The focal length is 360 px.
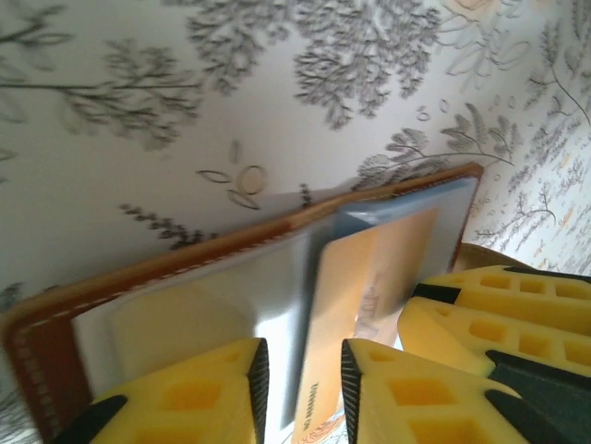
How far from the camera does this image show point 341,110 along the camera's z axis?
0.090m

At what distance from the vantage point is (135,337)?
0.072 meters

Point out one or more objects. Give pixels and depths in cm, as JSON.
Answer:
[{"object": "orange credit card", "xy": [388, 269], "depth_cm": 11.9}, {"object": "holder", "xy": [139, 277], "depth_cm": 7.1}]

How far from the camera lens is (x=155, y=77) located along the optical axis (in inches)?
2.42

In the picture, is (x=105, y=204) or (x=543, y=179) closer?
(x=105, y=204)

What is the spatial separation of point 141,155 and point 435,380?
0.070m

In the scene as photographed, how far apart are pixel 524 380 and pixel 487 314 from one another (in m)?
0.027

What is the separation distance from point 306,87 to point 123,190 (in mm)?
44

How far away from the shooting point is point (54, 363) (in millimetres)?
64

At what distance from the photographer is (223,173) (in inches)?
3.08

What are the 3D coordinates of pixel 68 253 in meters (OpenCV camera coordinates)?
(-0.042, 0.006, 0.066)

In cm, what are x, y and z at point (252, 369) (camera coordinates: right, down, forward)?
(-1.0, 3.0, 7.4)

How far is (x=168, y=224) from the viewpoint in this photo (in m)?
0.076

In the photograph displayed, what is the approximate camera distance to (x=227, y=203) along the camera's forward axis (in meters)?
0.082

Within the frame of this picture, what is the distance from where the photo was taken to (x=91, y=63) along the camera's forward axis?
0.181 ft

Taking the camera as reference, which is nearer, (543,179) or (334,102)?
(334,102)

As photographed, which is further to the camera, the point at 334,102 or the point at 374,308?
the point at 374,308
